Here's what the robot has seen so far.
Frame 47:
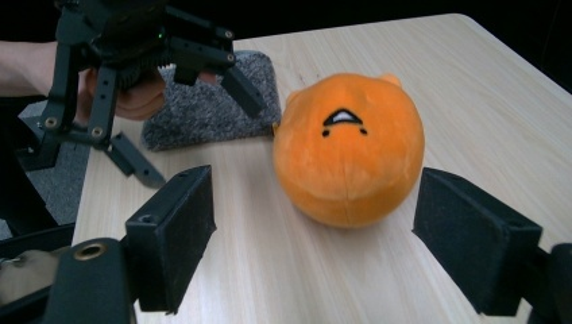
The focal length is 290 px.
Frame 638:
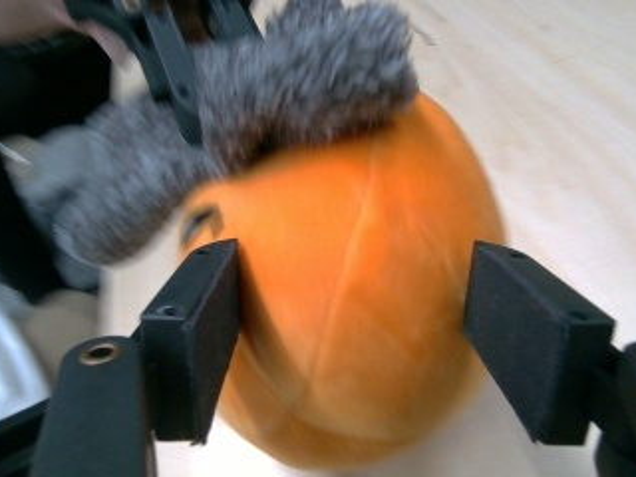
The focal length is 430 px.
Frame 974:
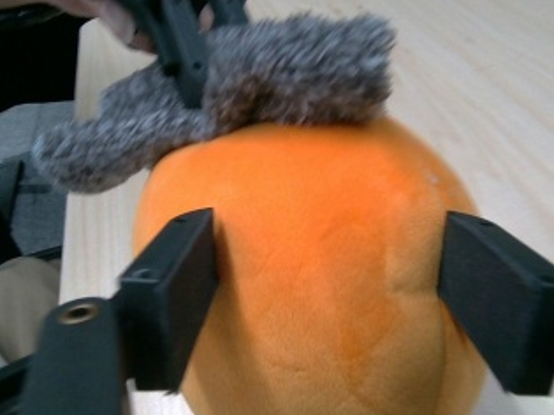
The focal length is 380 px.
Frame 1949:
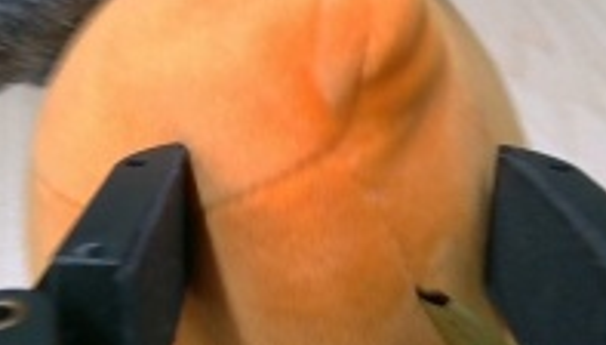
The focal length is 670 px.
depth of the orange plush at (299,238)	4 inches
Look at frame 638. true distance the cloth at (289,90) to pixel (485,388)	6 inches
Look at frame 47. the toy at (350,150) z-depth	8 inches
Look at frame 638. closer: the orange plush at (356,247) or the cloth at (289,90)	the orange plush
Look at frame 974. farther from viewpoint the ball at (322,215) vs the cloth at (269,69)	the cloth
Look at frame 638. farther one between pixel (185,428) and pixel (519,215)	pixel (519,215)
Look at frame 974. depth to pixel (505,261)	3 inches
